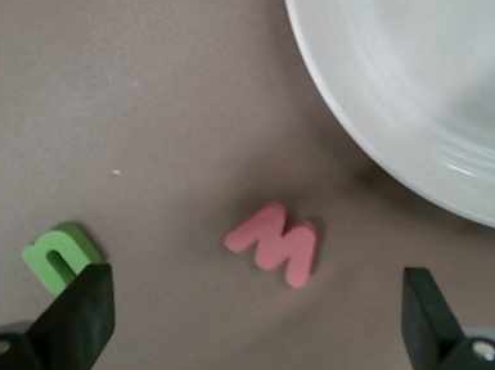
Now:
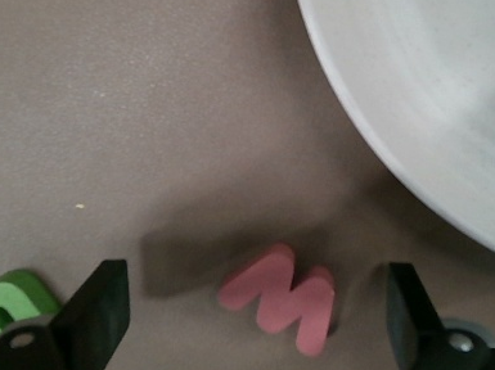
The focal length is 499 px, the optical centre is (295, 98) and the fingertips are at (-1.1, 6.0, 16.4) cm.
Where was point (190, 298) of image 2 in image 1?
[204, 243]
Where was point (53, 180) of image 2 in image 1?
[95, 151]
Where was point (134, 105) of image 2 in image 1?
[160, 93]
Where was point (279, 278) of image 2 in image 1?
[273, 227]
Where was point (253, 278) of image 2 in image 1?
[253, 227]
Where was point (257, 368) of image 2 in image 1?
[255, 298]
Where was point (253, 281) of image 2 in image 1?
[253, 230]
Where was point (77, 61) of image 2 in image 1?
[116, 57]
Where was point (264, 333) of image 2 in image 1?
[260, 270]
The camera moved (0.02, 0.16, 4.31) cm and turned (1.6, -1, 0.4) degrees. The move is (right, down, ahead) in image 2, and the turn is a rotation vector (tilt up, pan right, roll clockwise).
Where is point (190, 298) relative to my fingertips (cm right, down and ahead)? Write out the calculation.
Match in image 1: (204, 243)
Lens distortion: small
With the camera's turn undone = (204, 243) rotated by (-1.6, 1, -0.4) degrees = (213, 258)
Shift in y = 258 - 298 = -40 px
Pixels from centre = 258 - 98 = 160 px
Depth = (focal length · move down - pixels from centre · move ahead) / shift = (499 · 0.16 - 160 · 4.31) / (-40) = (79.84 - 689.6) / (-40) = -609.76 / (-40) = 15.2 cm
Right of the camera = (x - centre x) · depth / focal length = (190 - 295) · 15.2 / 499 = -3.2 cm
Down from the camera = (y - centre y) · depth / focal length = (298 - 98) · 15.2 / 499 = 6.1 cm
From the fingertips = (right, down, depth) - fingertips = (-3.2, 6.1, 15.2) - (-1.1, 6.0, 16.4) = (-2.1, 0.1, -1.2) cm
Would closing now pinch that exact spot? maybe
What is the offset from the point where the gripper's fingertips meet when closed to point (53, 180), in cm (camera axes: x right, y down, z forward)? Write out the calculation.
Match in image 1: (95, 151)
Lens distortion: small
With the camera's turn undone = (95, 151) rotated by (-1.6, 1, -0.4) degrees = (105, 166)
Shift in x = 105 - 53 = 52 px
Pixels from centre = 105 - 295 = -190 px
Depth = (focal length · move right - pixels from centre · move ahead) / shift = (499 · 0.02 - (-190) · 4.31) / 52 = (9.98 - (-818.9)) / 52 = 828.88 / 52 = 15.9 cm
Right of the camera = (x - centre x) · depth / focal length = (53 - 295) · 15.9 / 499 = -7.7 cm
Down from the camera = (y - centre y) · depth / focal length = (180 - 98) · 15.9 / 499 = 2.6 cm
From the fingertips = (right, down, depth) - fingertips = (-7.7, 2.6, 15.9) - (-1.1, 6.0, 16.4) = (-6.6, -3.4, -0.5) cm
Would closing now pinch that exact spot? no
